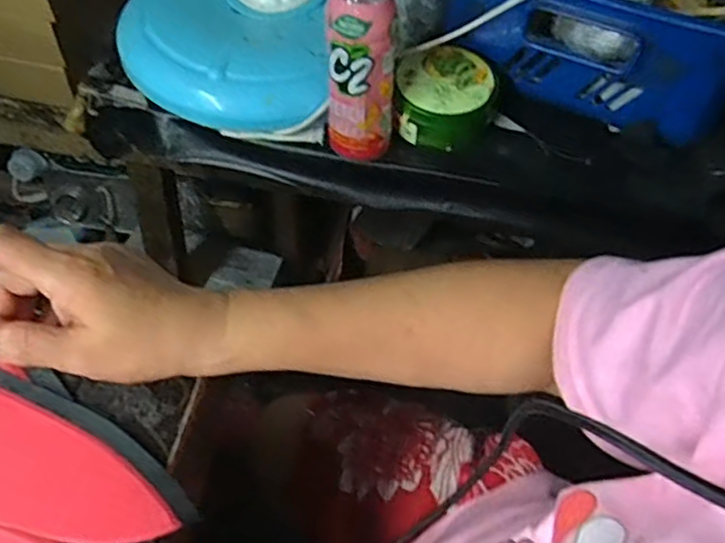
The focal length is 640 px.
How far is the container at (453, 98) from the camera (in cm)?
64.3
